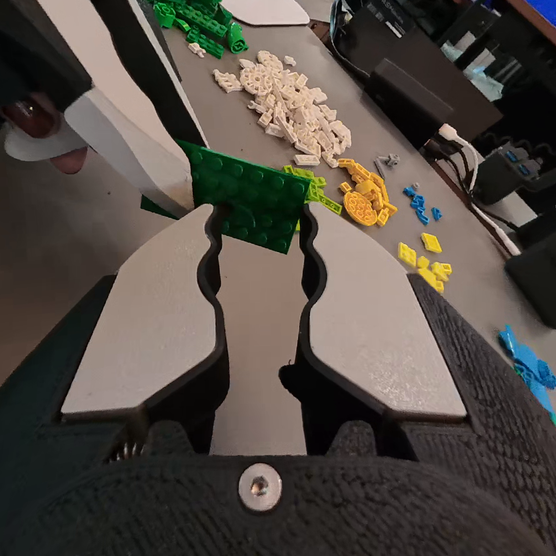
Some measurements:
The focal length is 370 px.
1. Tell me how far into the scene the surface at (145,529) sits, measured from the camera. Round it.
That's 0.05m.
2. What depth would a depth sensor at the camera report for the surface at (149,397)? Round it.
Approximately 0.07m.
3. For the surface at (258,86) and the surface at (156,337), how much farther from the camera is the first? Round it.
The gap is 0.21m.
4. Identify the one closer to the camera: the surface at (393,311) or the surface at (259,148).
The surface at (393,311) is in front.
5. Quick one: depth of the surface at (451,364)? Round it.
Close to 0.08m.
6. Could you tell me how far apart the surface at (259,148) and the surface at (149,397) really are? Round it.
Best guess: 0.23m.
